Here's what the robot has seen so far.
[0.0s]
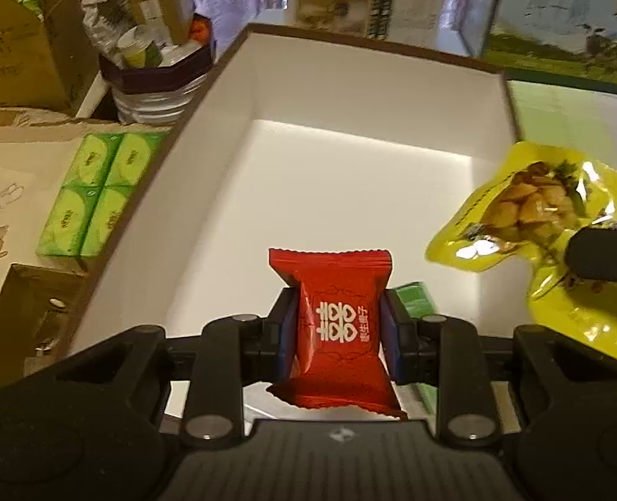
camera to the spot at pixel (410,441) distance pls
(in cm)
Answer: 6.1
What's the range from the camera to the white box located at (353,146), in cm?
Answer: 43.6
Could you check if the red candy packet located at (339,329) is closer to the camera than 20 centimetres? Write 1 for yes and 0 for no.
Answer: 1
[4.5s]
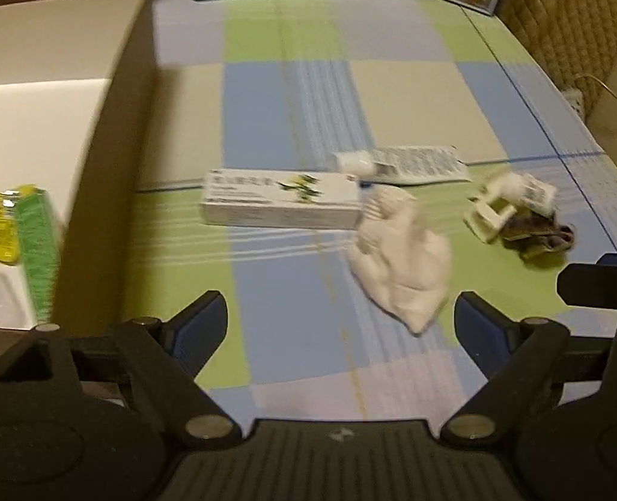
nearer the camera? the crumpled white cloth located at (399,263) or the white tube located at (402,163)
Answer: crumpled white cloth
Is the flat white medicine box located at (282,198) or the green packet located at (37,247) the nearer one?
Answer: green packet
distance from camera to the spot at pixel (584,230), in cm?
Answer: 38.1
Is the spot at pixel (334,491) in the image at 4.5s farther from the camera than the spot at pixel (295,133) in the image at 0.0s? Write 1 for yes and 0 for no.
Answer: 0
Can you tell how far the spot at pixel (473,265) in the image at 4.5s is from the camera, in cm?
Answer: 35.0
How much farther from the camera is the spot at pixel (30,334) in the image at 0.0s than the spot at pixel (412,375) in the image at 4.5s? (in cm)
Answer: 24.0
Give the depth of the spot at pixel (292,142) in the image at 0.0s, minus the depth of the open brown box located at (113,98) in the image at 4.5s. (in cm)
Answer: 16.7
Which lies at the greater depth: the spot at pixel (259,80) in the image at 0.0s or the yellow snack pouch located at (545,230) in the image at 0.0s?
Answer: spot at pixel (259,80) in the image at 0.0s
